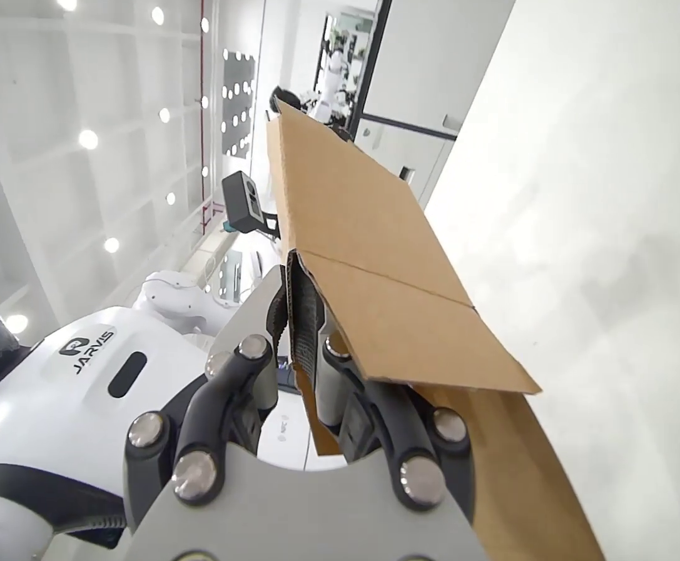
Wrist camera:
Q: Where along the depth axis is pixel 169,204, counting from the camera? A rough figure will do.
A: Around 498cm
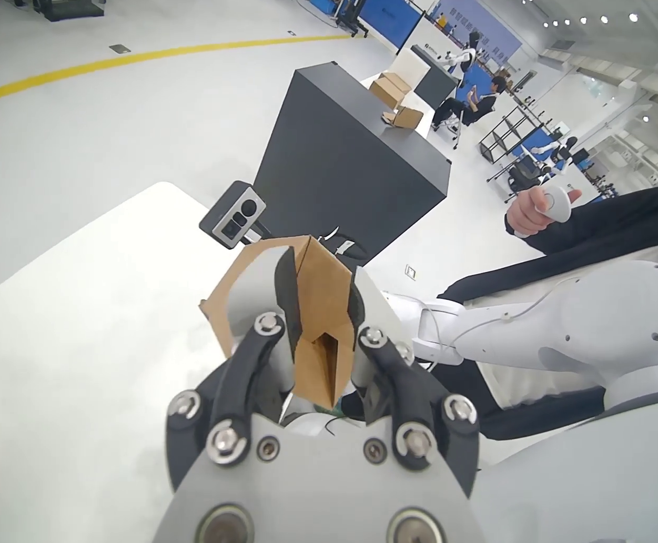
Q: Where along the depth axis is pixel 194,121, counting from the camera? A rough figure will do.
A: Around 180cm
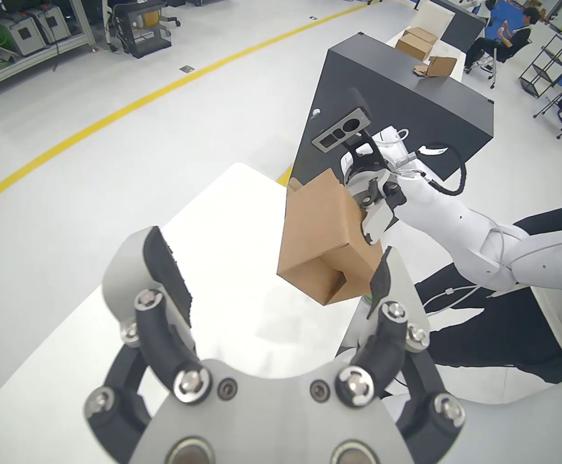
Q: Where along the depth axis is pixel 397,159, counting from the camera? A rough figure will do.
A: Around 33cm
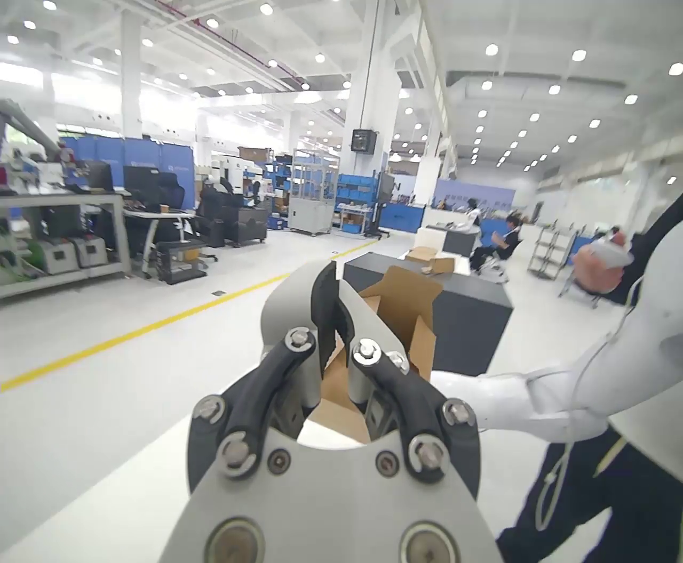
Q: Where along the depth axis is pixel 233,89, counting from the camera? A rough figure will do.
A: Around 665cm
